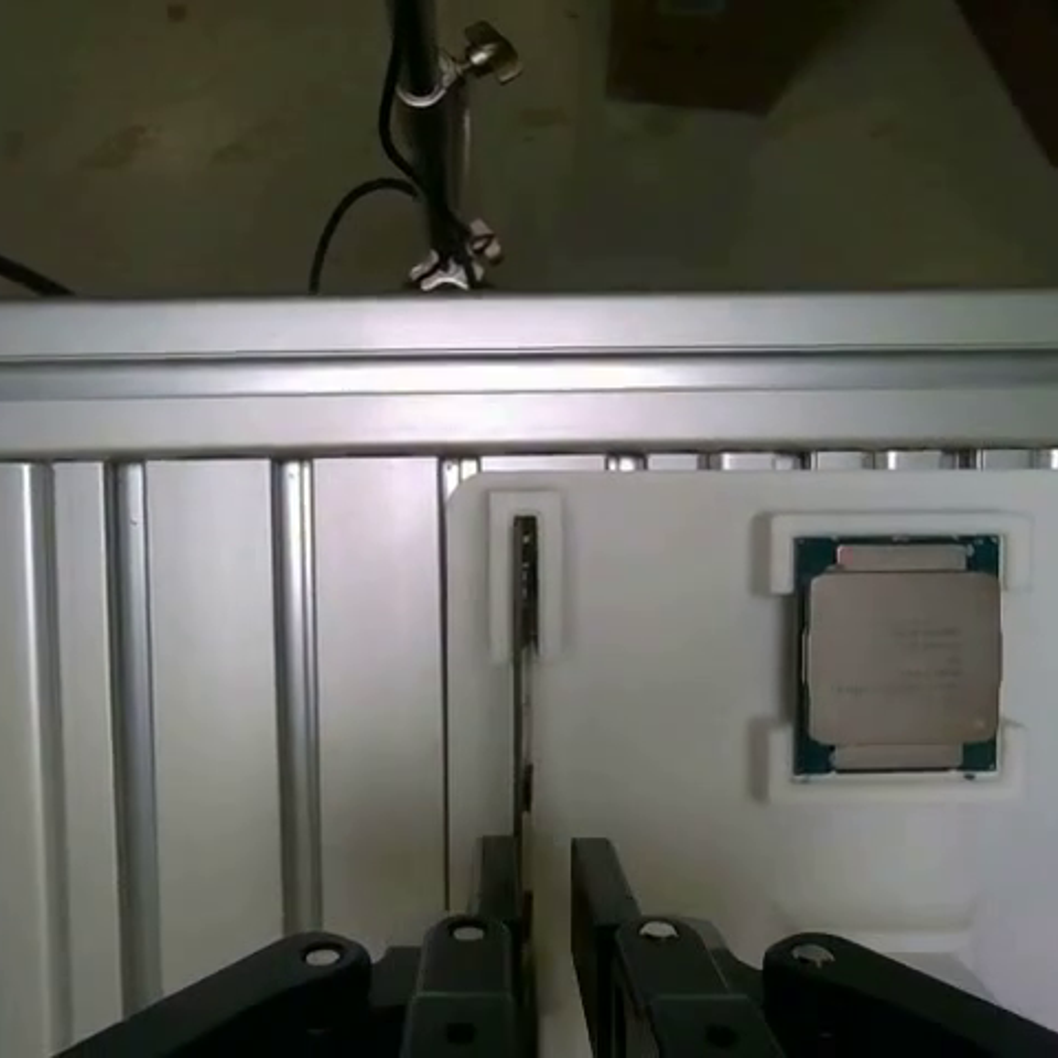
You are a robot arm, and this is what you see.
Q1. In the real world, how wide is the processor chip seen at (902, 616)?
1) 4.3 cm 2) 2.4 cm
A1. 1

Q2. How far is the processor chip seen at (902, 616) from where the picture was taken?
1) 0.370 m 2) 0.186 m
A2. 2

